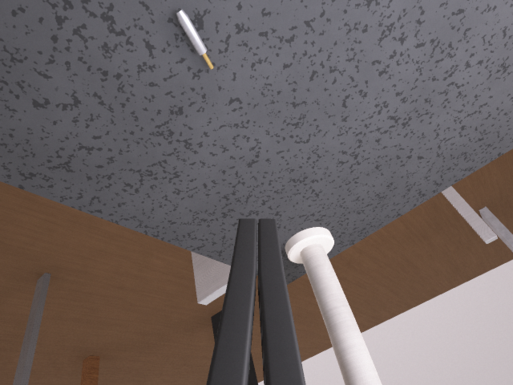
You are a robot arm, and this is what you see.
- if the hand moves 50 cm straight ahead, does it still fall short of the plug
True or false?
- False
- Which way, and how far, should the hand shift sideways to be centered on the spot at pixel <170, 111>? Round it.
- 9 cm left
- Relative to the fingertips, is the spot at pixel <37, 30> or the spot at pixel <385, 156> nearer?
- The spot at pixel <37, 30>
